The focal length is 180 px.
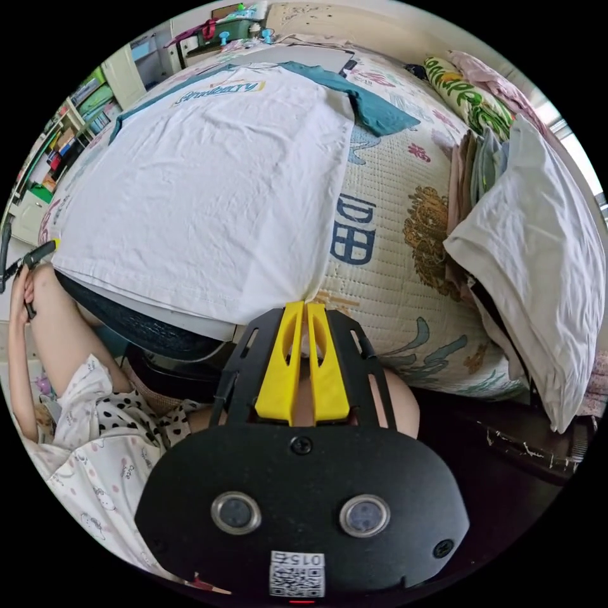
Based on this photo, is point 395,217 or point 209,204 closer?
point 209,204

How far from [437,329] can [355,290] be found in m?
0.14

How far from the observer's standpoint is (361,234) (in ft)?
0.67

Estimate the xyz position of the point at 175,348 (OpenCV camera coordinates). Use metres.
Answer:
(-0.147, 0.045, 0.167)

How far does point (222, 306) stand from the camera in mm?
167

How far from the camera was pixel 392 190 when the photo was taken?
216 mm

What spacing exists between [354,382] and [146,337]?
233mm

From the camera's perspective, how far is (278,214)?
18.3 centimetres

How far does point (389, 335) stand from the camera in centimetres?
21.4

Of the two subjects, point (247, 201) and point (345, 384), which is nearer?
point (345, 384)

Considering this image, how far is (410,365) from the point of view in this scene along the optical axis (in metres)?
0.24

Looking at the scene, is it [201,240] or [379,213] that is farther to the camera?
[379,213]

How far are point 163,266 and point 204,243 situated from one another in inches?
2.18

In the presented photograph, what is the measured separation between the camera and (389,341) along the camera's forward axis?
217 millimetres

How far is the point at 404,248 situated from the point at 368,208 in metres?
0.07

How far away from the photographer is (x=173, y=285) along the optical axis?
0.16m

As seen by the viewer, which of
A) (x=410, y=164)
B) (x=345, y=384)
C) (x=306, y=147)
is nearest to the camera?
(x=345, y=384)

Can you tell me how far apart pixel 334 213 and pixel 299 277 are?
9.3 cm

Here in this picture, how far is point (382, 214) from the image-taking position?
0.21 m

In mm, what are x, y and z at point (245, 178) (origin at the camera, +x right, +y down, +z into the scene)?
(-74, -159, 178)

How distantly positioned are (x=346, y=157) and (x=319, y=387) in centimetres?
30.3

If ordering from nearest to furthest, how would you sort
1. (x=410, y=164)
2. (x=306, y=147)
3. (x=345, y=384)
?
(x=345, y=384), (x=306, y=147), (x=410, y=164)

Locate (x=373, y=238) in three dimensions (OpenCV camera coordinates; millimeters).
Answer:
(85, -87, 204)
